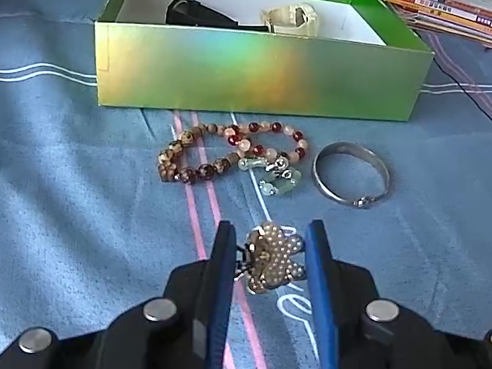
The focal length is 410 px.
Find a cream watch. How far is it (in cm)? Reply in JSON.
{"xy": [292, 19], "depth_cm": 47.7}
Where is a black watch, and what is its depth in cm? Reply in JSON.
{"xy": [198, 13], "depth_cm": 43.7}
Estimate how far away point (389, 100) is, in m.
0.35
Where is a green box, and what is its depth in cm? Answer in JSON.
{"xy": [262, 65], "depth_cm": 30.8}
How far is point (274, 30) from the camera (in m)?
0.44
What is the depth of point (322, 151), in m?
0.30
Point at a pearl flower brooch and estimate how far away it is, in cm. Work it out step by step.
Position in the image: (272, 259)
Edges: (268, 221), (271, 289)
Apparent size = √((271 − 268)² + (289 − 221)²) = 68 px
Actual size ≈ 2.2 cm
Depth = focal length × actual size ÷ apparent size = 410 × 2.2 ÷ 68 = 13.3 cm
